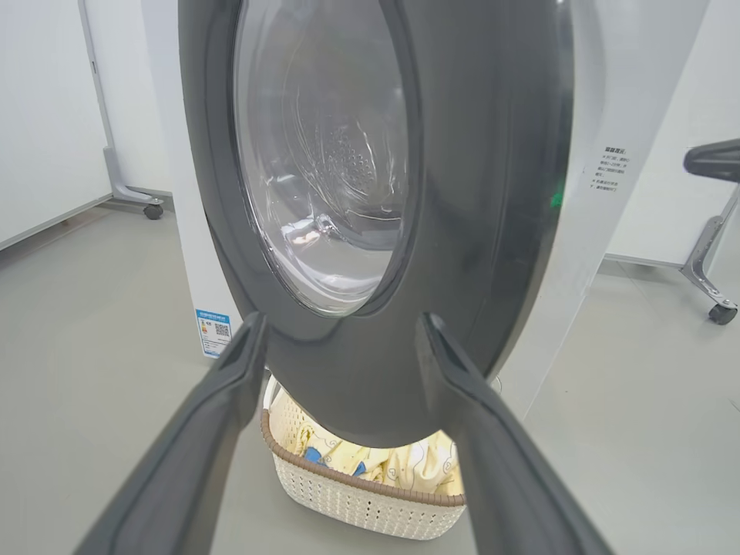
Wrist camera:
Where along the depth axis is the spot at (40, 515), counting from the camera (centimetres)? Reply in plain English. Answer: It's roughly 46.0 centimeters from the lens.
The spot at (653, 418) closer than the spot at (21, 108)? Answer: yep
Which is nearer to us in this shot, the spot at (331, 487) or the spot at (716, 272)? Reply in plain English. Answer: The closer one is the spot at (331, 487).
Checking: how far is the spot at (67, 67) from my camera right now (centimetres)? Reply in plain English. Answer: Approximately 97.9 centimeters.
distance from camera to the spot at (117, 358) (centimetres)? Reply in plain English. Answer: Roughly 70.2 centimeters.
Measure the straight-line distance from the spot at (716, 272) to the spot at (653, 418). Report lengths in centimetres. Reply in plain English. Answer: About 85.4 centimeters, straight-line.
